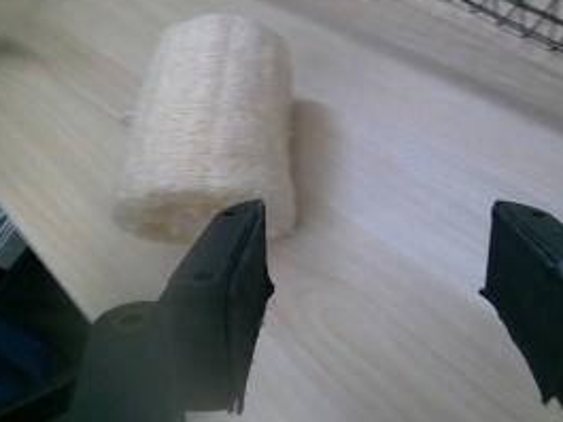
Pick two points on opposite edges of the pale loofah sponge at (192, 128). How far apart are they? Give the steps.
Real size ≈ 5.6 cm
Endpoints: (130, 128), (287, 128)
Size in pixels = 287 − 130 = 157 px
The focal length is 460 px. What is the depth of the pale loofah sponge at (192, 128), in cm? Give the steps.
Depth = focal length × real size ÷ size in pixels = 460 × 5.6 ÷ 157 = 16.4 cm
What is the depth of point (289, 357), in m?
0.177
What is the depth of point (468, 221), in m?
0.171
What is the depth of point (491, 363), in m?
0.153
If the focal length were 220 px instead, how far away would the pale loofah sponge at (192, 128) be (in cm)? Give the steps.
Depth = focal length × real size ÷ size in pixels = 220 × 5.6 ÷ 157 = 7.8 cm
